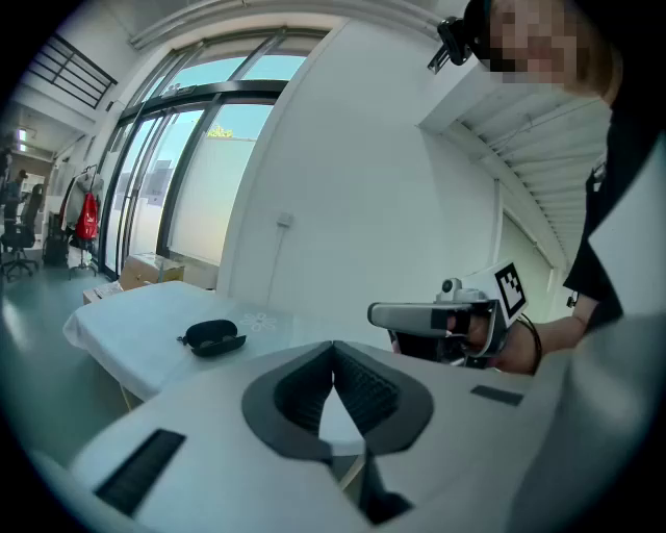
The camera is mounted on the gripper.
> Please determine how far apart the point at <232, 161> and the case at <210, 335> are.
Options: 1607 mm | 7101 mm | 3378 mm
1607 mm
> I'm trying to tell which is farther from the camera, the case at <210, 335> or the point at <206, 232>.
Options: the point at <206, 232> | the case at <210, 335>
the point at <206, 232>
> Give me the direct distance from the point at <331, 244> to the point at <229, 205>.
Options: 2330 mm | 1069 mm | 5077 mm | 11062 mm
1069 mm
> closest to cam between the point at <232, 161> and the point at <340, 296>?
Options: the point at <232, 161> | the point at <340, 296>
the point at <340, 296>
> From the camera's viewpoint, is the point at <219, 210> closer in than the point at <379, 207>?
Options: No | Yes
No
> Does the gap between the lens and the point at <229, 205> exceed 2200 mm?
Options: No | Yes
No
